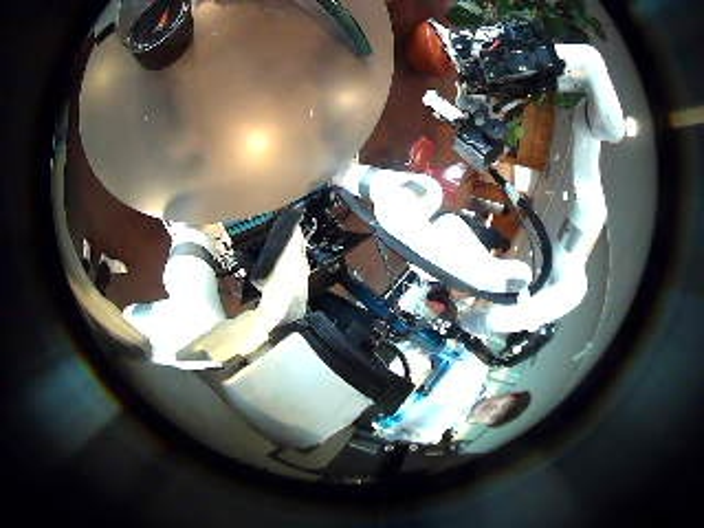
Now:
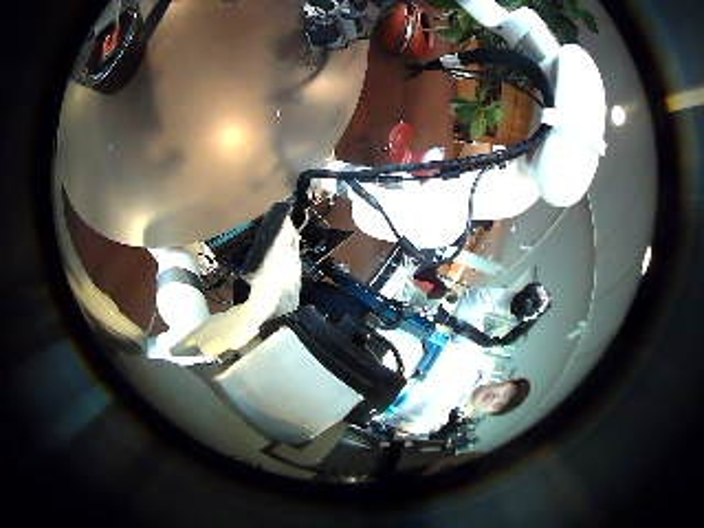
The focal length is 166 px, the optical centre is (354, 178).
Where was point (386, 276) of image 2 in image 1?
[399, 292]
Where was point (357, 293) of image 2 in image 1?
[369, 302]
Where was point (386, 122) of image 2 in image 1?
[406, 139]
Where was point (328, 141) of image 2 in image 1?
[354, 144]
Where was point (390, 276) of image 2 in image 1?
[403, 292]
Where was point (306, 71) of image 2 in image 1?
[338, 77]
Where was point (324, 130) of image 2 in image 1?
[351, 133]
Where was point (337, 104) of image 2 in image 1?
[364, 110]
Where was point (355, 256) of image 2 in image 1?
[367, 271]
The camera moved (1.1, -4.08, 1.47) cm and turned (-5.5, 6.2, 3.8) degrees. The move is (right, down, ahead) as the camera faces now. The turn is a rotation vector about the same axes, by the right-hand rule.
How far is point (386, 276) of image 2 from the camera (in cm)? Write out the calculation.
Match in image 1: (399, 292)
Lens distortion: too large to triangulate
Depth by eye ≈ 297.9 cm
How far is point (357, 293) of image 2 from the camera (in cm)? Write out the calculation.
Match in image 1: (369, 302)
Lens distortion: too large to triangulate
Depth by eye ≈ 69.3 cm
